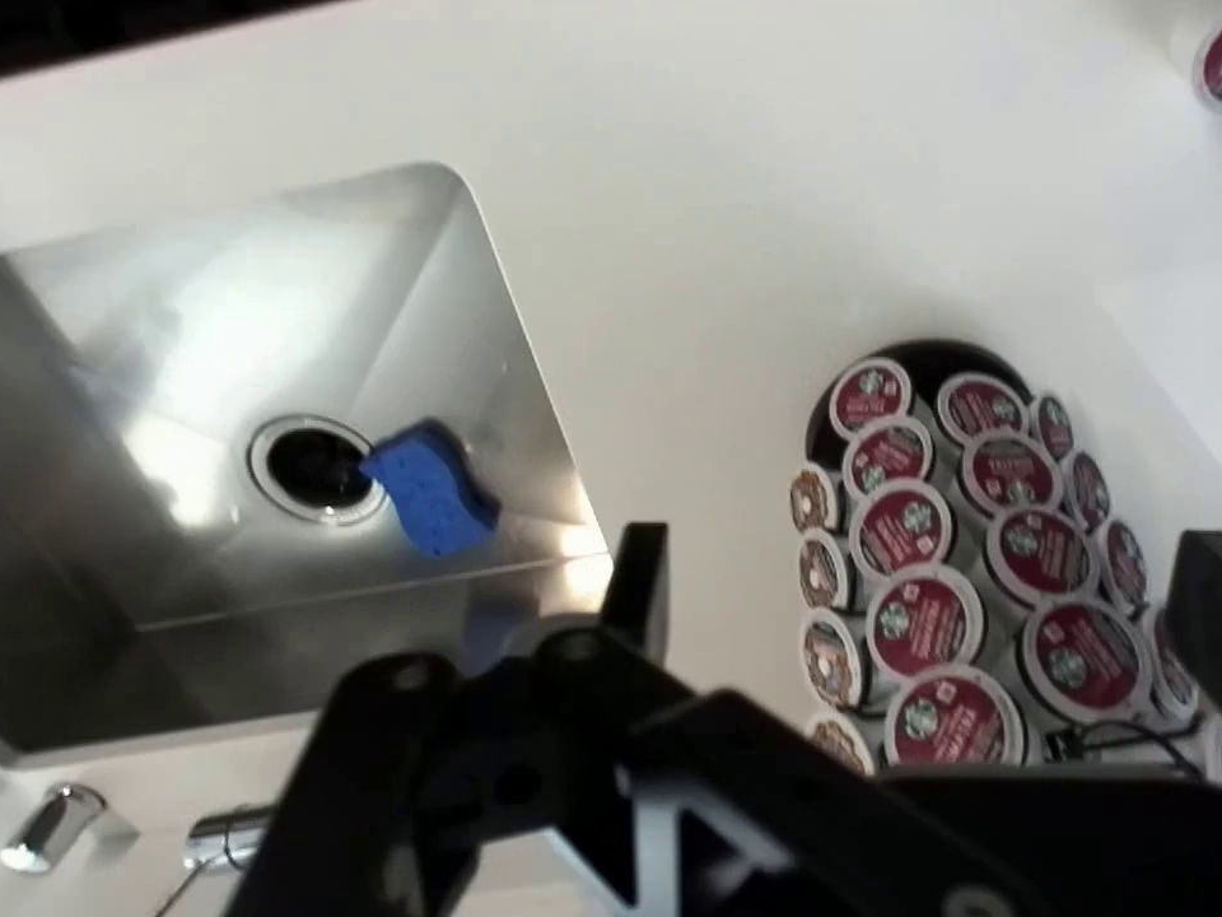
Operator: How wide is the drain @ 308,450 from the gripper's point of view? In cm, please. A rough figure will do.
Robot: Approximately 11 cm
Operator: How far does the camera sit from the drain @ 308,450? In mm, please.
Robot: Approximately 811 mm
